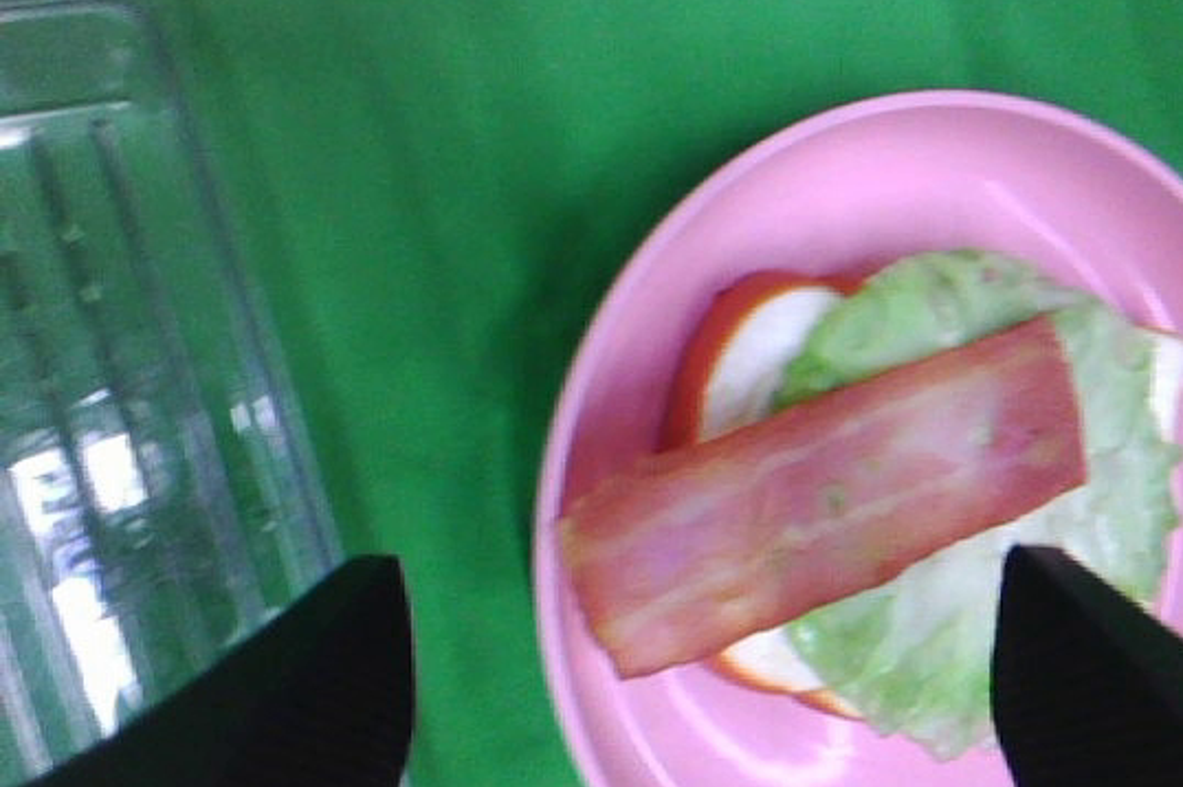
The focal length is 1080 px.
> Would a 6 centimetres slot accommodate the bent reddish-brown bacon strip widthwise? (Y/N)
Y
